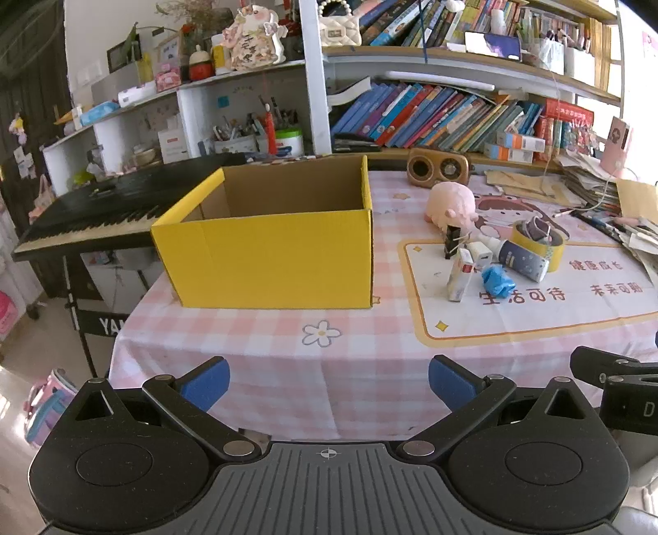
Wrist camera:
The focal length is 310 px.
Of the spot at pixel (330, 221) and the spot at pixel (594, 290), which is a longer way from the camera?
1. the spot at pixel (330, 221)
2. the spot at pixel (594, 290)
2
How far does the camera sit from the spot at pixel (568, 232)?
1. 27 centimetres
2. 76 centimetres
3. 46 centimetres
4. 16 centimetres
3
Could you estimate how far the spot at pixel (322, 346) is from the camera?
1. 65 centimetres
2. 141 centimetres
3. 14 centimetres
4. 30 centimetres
4
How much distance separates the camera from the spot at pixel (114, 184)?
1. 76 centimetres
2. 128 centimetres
1
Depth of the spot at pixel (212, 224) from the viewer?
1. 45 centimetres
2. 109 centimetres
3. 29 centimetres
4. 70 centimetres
3
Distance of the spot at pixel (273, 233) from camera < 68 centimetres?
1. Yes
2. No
1
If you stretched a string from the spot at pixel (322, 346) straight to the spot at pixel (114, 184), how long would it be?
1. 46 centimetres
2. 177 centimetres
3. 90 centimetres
3
